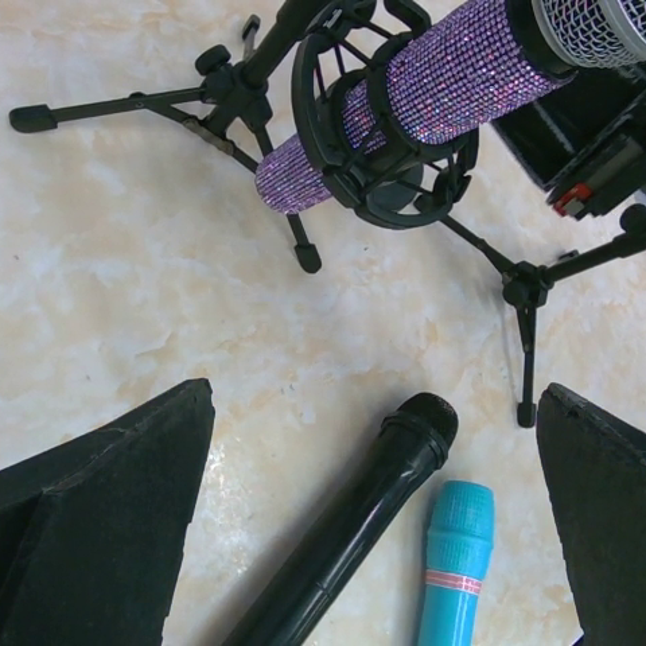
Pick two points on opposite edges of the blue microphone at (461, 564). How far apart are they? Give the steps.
Physical size ≈ 4.0 cm
Opposite edges: (427, 562), (487, 567)
Size in pixels = √((487 - 427)² + (567 - 562)²) = 60 px
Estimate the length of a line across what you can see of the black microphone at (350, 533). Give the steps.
Physical size ≈ 3.6 cm
Opposite edges: (322, 513), (371, 548)
Size in pixels = √((371 - 322)² + (548 - 513)²) = 60 px
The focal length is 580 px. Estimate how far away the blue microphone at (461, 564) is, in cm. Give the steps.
Distance from the camera = focal length × physical size / size in pixels = 580 × 4.0 / 60 = 38.7 cm
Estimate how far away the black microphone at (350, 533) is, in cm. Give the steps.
Distance from the camera = focal length × physical size / size in pixels = 580 × 3.6 / 60 = 34.8 cm
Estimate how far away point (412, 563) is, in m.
0.400
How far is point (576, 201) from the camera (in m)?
0.262
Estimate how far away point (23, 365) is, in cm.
29.2
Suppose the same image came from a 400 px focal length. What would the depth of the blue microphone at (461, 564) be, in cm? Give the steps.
Distance from the camera = focal length × physical size / size in pixels = 400 × 4.0 / 60 = 26.7 cm
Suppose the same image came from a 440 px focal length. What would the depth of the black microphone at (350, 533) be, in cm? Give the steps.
Distance from the camera = focal length × physical size / size in pixels = 440 × 3.6 / 60 = 26.4 cm
